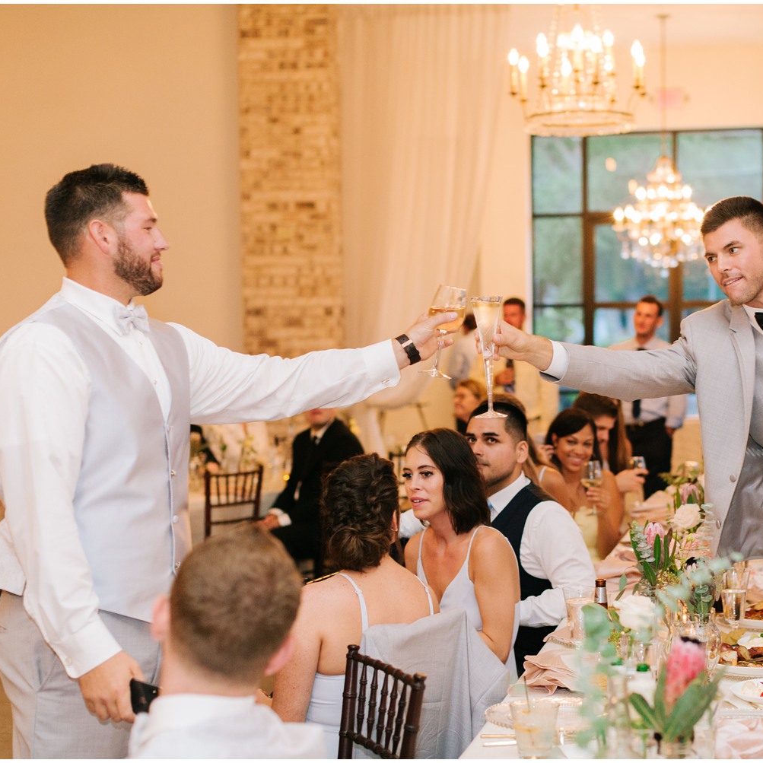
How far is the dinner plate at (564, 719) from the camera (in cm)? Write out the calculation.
Edge pixels: (484, 714), (583, 722)
Physical size ≈ 20.9 cm
Size in the image = √((583 − 484)² + (722 − 714)²) = 99 px
Focal length ≈ 1080 px
Depth = focal length × physical size ÷ size in the image = 1080 × 20.9 ÷ 99 = 228.0 cm
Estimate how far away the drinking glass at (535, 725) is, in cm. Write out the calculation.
Edge pixels: (535, 699), (535, 759)
Physical size ≈ 10.7 cm
Size in the image = 759 − 699 = 60 px
Depth = focal length × physical size ÷ size in the image = 1080 × 10.7 ÷ 60 = 192.6 cm
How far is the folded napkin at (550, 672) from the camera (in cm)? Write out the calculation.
Edge pixels: (523, 674), (577, 674)
Physical size ≈ 12.3 cm
Size in the image = 577 − 523 = 54 px
Depth = focal length × physical size ÷ size in the image = 1080 × 12.3 ÷ 54 = 246.0 cm
